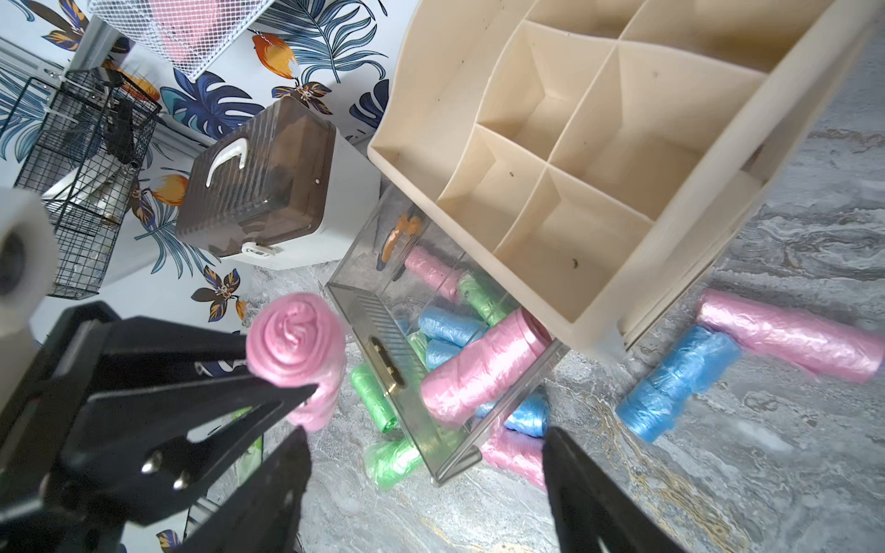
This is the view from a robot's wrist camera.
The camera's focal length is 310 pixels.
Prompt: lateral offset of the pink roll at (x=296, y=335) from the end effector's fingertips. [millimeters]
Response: Left: 52 mm.

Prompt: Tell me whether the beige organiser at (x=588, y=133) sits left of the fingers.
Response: No.

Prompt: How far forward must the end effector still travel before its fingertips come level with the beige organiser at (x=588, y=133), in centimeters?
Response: 10.1 cm.

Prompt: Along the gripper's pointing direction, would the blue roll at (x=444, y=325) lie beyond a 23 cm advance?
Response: Yes.

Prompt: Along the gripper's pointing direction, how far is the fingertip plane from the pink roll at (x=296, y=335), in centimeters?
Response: 3.4 cm.

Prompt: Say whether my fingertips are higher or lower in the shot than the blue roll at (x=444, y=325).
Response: Lower.

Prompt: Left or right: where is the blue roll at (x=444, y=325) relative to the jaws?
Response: Right.

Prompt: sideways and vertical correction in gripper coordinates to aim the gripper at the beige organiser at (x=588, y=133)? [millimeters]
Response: Right: 76 mm, up: 76 mm.

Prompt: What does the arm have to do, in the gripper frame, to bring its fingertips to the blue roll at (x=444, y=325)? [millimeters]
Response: Right: 17 mm, down: 165 mm, forward: 287 mm.

